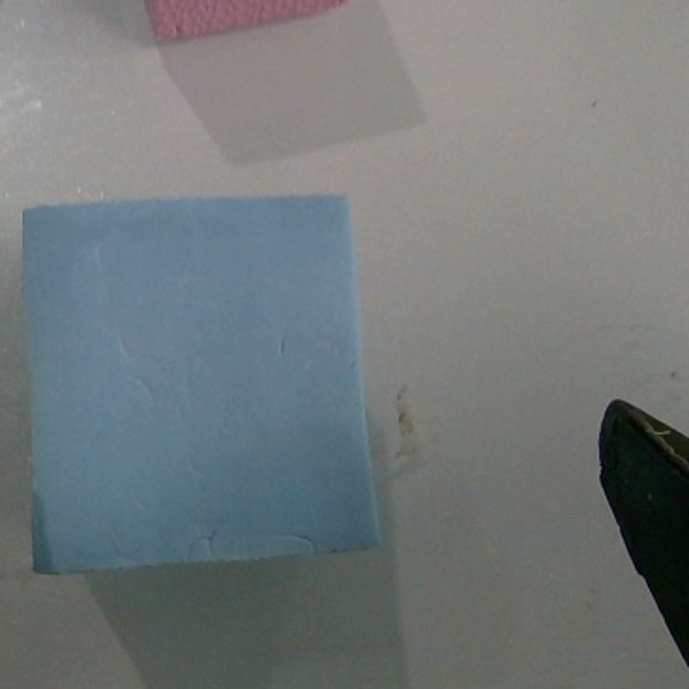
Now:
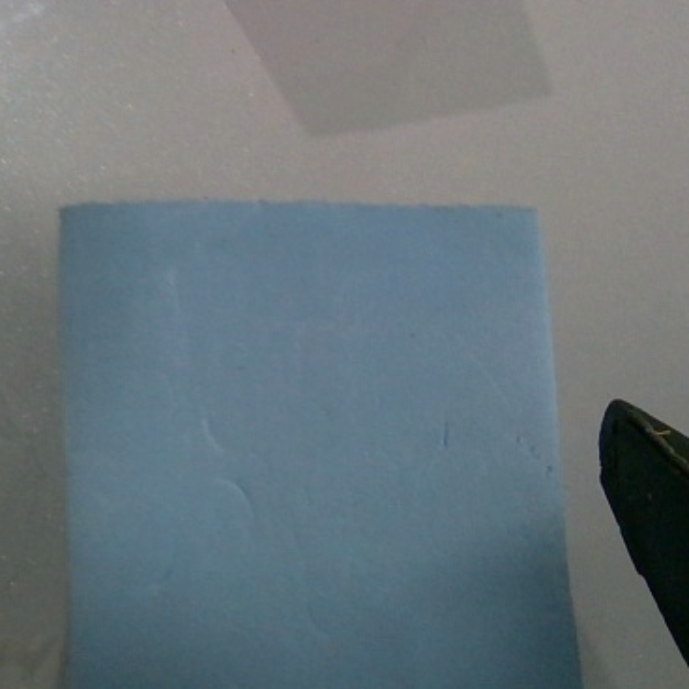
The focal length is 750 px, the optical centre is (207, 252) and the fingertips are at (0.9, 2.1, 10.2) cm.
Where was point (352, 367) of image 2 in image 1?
[219, 304]
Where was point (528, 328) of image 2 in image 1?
[340, 274]
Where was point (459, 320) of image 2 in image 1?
[292, 271]
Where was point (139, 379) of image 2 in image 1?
[76, 316]
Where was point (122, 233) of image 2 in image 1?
[63, 224]
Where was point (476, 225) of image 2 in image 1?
[304, 208]
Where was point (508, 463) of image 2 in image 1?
[324, 361]
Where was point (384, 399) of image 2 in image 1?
[241, 324]
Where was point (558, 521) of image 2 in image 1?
[358, 398]
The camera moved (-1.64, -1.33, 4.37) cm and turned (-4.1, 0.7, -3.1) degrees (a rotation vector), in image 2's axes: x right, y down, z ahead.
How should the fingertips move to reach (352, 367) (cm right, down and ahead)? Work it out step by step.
Match in image 1: (219, 304)
Lens distortion: small
With the camera's turn undone = (219, 304) rotated by (4.1, -0.7, 3.1) degrees = (208, 251)
Disparity in x = 208 − 352 = -144 px
Pixels from centre = 208 − 207 = 1 px
Depth = (focal length × move right − pixels from centre × move ahead) / disparity = (750 × (-1.64) − 1 × 4.37) / (-144) = (-1230 − 4.37) / (-144) = -1234.37 / (-144) = 8.6 cm
Right of the camera = (x − centre x) × depth / focal length = (352 − 207) × 8.6 / 750 = 1.7 cm
Down from the camera = (y − centre y) × depth / focal length = (367 − 252) × 8.6 / 750 = 1.3 cm
Offset = (right, down, depth) − fingertips = (1.7, 1.3, 8.6) − (0.9, 2.1, 10.2) = (0.8, -0.8, -1.6) cm
If I closed now, would that point be between the fingertips? maybe
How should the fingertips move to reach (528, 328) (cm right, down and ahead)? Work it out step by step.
Match in image 1: (340, 274)
Lens distortion: small
With the camera's turn undone = (340, 274) rotated by (4.1, -0.7, 3.1) degrees = (331, 227)
Disparity in x = 331 − 528 = -197 px
Pixels from centre = 331 − 207 = 124 px
Depth = (focal length × move right − pixels from centre × move ahead) / disparity = (750 × (-1.64) − 124 × 4.37) / (-197) = (-1230 − 541.88) / (-197) = -1771.88 / (-197) = 9.0 cm
Right of the camera = (x − centre x) × depth / focal length = (528 − 207) × 9.0 / 750 = 3.9 cm
Down from the camera = (y − centre y) × depth / focal length = (328 − 252) × 9.0 / 750 = 0.9 cm
Offset = (right, down, depth) − fingertips = (3.9, 0.9, 9.0) − (0.9, 2.1, 10.2) = (3.0, -1.2, -1.2) cm
If I closed now, would that point be between the fingertips? maybe
